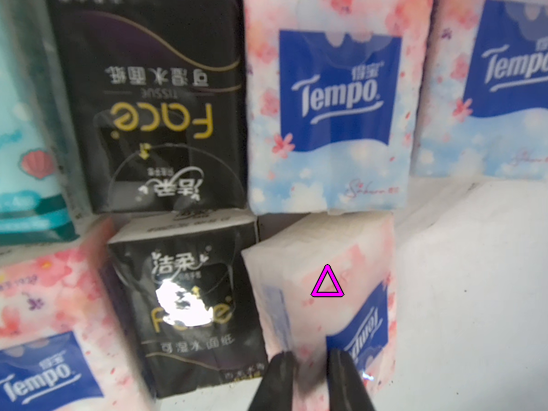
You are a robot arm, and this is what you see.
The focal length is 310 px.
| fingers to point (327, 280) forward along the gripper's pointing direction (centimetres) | 0.7 |
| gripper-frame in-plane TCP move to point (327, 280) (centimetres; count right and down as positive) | [+0.4, -2.7] |
